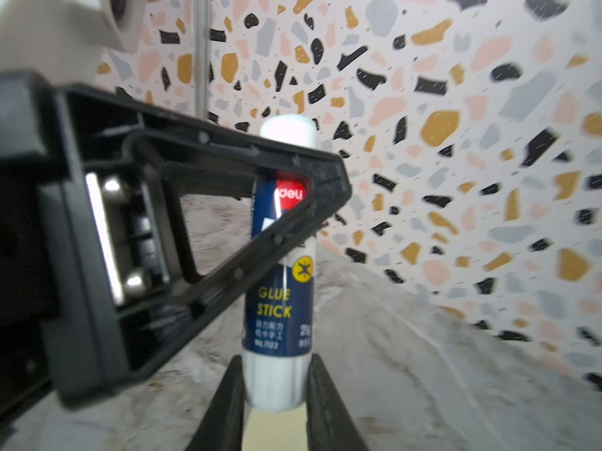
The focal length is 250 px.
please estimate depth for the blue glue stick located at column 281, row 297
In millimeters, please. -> about 81 millimeters
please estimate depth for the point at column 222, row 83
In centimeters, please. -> about 66.0 centimeters
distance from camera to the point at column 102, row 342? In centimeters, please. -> about 4.7 centimeters
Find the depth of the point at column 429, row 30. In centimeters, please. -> about 46.1 centimeters
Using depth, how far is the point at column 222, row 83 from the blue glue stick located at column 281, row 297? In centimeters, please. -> about 72.2 centimeters
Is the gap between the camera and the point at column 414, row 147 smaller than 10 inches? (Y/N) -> N
